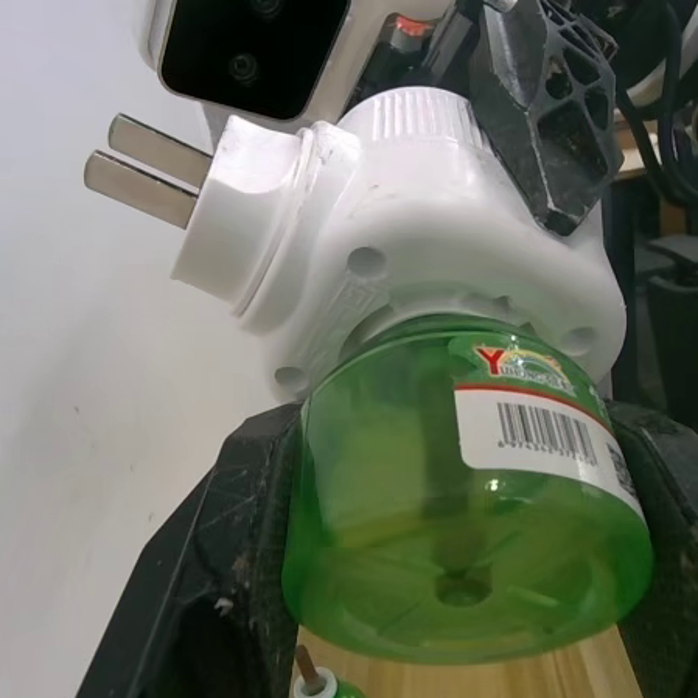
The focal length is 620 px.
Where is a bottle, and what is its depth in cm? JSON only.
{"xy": [471, 515], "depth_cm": 6.1}
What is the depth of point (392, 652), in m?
0.079
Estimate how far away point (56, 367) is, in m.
0.318
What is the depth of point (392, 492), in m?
0.064
